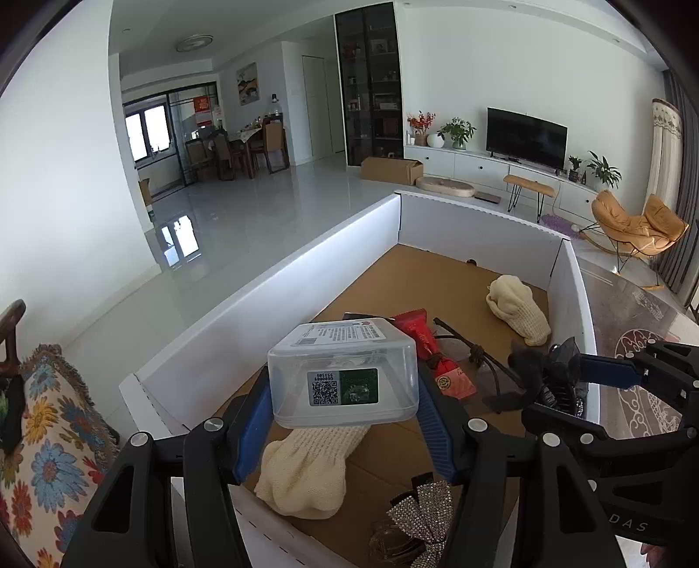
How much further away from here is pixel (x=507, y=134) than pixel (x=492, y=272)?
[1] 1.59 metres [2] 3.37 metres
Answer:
[1]
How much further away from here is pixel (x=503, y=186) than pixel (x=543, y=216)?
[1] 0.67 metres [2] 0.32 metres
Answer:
[2]
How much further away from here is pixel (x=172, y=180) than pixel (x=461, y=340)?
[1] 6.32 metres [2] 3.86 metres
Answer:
[2]
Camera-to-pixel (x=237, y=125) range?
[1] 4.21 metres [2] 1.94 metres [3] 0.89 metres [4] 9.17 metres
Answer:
[1]
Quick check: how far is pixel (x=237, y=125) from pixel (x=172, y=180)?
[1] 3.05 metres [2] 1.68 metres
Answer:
[2]
